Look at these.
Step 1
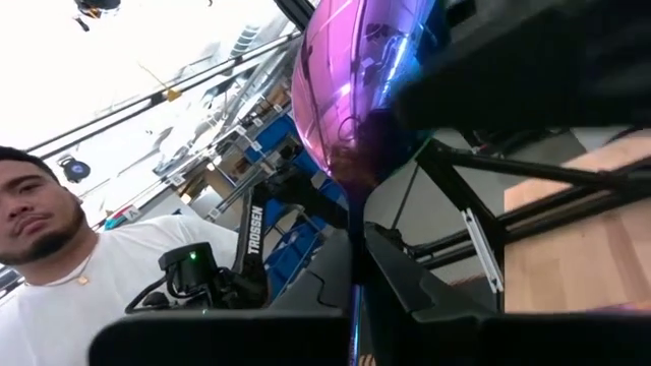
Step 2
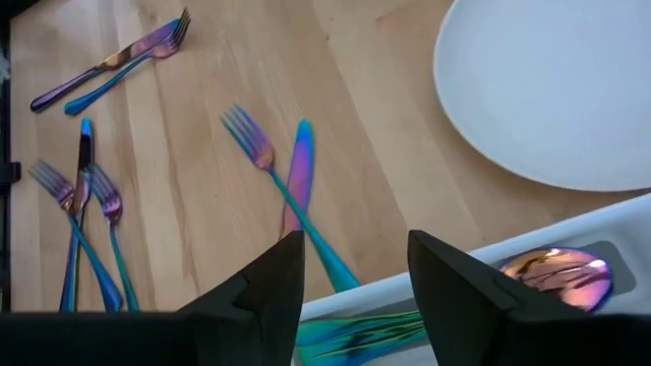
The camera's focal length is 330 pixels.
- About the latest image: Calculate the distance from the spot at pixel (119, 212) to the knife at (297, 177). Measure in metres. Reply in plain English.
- Estimated: 0.20 m.
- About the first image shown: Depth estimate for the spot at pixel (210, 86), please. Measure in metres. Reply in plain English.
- Roughly 4.46 m from the viewpoint.
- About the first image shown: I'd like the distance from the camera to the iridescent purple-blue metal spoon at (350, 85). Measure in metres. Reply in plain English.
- I'd estimate 0.09 m.
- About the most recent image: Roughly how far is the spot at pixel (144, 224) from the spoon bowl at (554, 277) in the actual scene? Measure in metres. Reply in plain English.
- approx 0.35 m
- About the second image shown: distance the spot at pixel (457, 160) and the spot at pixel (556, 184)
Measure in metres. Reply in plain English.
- The distance is about 0.07 m.
